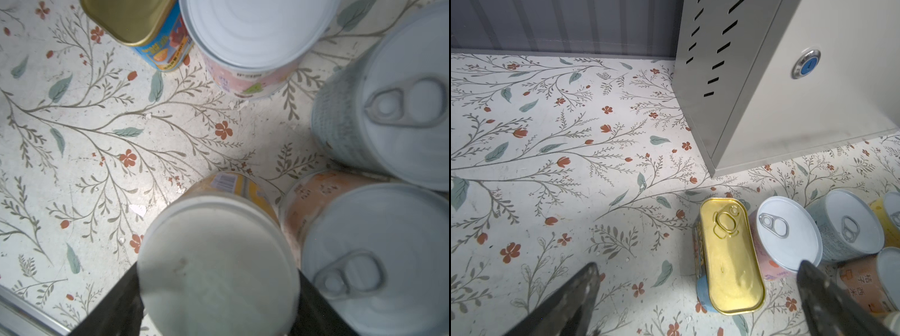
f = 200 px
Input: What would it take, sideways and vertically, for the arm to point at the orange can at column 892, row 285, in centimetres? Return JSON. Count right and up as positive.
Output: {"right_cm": 20.0, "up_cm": -11.2}
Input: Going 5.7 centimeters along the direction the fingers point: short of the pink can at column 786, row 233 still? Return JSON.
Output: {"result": true}
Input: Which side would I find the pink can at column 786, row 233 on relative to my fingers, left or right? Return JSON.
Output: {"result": "right"}
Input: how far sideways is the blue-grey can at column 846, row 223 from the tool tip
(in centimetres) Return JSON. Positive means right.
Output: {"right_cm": 17.8}
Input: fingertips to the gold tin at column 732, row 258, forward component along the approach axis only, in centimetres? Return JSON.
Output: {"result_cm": 7.2}
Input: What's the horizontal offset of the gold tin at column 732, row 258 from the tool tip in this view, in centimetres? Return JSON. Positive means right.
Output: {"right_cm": 3.6}
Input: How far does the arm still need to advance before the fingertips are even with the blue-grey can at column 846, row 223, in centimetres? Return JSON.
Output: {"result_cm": 11.4}
